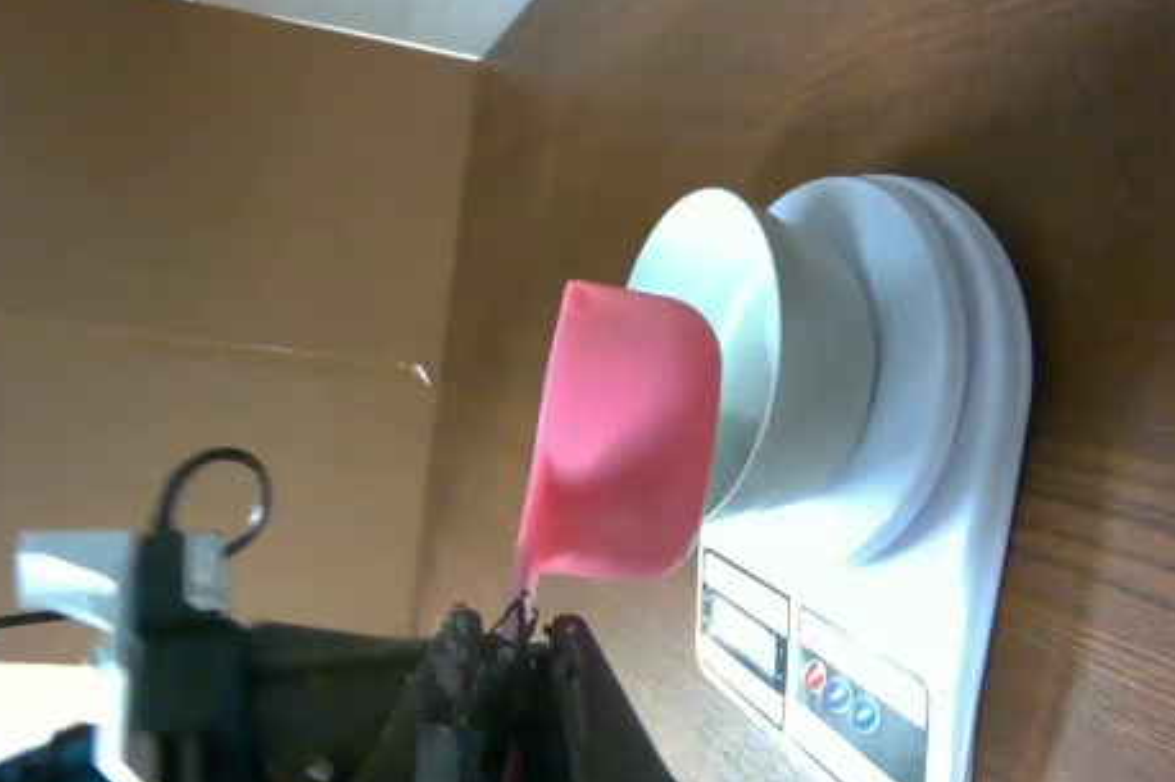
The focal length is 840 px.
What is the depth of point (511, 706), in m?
0.076
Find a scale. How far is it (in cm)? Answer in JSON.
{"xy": [850, 578], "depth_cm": 28.9}
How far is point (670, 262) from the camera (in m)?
0.329
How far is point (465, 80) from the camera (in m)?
1.096
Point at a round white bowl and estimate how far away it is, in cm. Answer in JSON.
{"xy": [770, 285], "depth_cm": 24.7}
